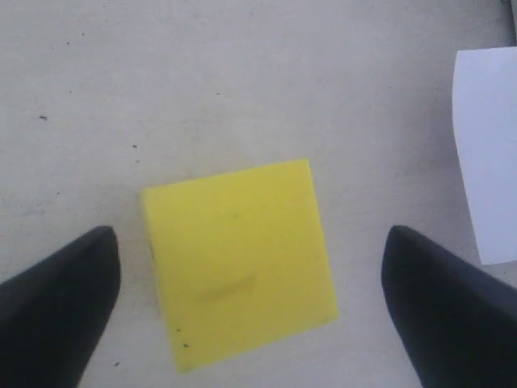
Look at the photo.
Seen from the camera, does the paper located at (485,73) have to move closer or farther to get over to the yellow cube located at (243,271)?
=> closer
Looking at the frame, which way is the yellow cube located at (243,271) from the paper located at (485,73), up or down?
=> down
Toward which side of the frame must the yellow cube located at (243,271) be moved to get to the paper located at (485,73)? Say left or right.
=> right
Is the yellow cube located at (243,271) narrow enough for the robot's fingers, which open to 2.8 cm?
=> no
